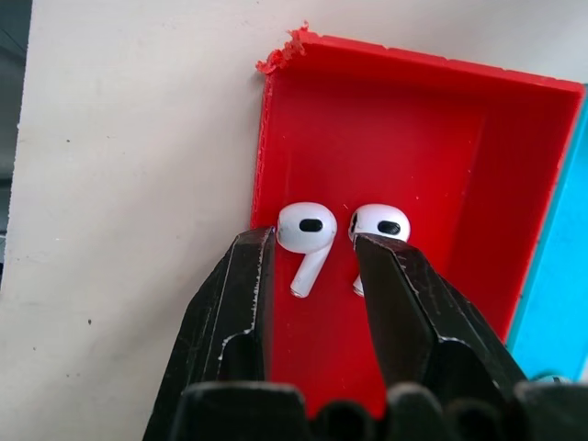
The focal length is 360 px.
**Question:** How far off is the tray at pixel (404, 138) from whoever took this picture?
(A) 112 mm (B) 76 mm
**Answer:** (A)

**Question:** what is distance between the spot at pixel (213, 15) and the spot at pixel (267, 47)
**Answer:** 17 mm

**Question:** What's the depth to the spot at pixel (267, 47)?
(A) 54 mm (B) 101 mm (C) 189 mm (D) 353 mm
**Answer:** (B)

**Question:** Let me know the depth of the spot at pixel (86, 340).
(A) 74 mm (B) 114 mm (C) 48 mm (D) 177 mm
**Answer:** (B)

